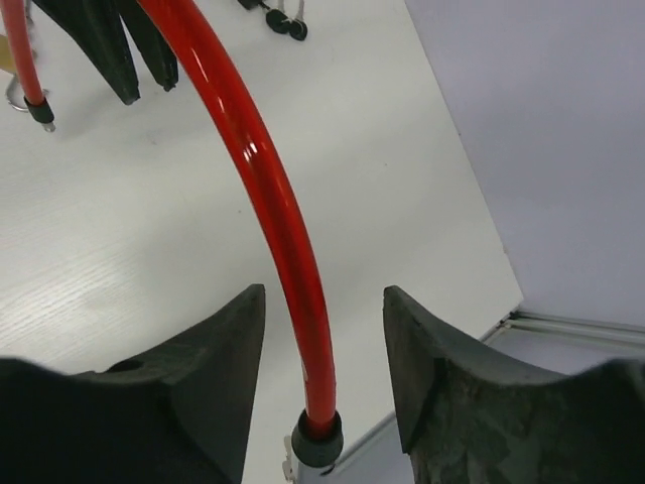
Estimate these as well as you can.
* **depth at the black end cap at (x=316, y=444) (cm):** 16
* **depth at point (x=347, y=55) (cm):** 59
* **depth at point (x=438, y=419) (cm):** 8
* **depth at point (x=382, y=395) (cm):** 59
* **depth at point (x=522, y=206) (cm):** 64
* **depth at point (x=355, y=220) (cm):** 58
